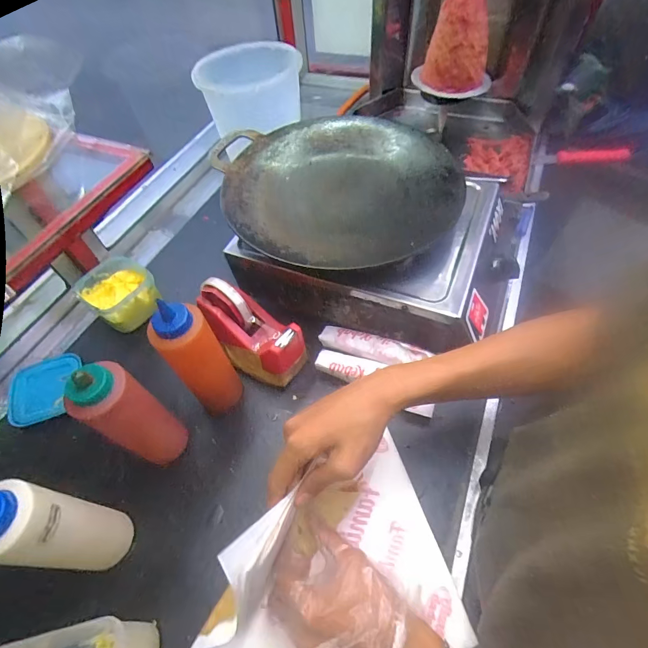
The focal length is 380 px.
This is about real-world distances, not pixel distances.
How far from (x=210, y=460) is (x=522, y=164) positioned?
0.682 m

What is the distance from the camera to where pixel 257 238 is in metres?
0.475

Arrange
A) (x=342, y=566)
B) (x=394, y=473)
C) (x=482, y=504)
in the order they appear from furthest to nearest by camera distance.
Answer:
(x=394, y=473) → (x=482, y=504) → (x=342, y=566)

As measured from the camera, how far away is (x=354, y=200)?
1.717 ft

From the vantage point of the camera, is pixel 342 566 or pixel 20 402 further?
pixel 20 402

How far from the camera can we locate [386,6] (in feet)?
2.346

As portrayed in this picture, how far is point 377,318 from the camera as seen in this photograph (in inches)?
19.94

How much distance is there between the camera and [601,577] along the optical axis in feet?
0.694

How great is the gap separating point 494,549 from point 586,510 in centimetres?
11.7

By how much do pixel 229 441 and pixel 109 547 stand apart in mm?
165

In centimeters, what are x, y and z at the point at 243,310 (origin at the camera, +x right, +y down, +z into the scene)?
(-10.8, -1.8, 50.6)

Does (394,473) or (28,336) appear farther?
(28,336)

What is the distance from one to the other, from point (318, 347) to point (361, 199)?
0.220m

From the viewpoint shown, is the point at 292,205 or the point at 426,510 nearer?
the point at 426,510

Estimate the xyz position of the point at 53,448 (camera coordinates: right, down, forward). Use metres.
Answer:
(-0.387, 0.177, 0.541)

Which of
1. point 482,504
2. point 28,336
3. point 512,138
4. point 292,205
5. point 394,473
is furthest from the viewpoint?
point 512,138

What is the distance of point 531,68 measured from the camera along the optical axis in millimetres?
759

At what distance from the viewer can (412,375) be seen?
37.6 cm

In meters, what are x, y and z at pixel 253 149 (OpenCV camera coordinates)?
(-0.106, -0.262, 0.568)

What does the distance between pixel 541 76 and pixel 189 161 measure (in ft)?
2.501

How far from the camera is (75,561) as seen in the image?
380 mm

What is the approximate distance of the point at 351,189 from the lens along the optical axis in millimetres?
529

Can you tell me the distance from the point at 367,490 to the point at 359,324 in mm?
215
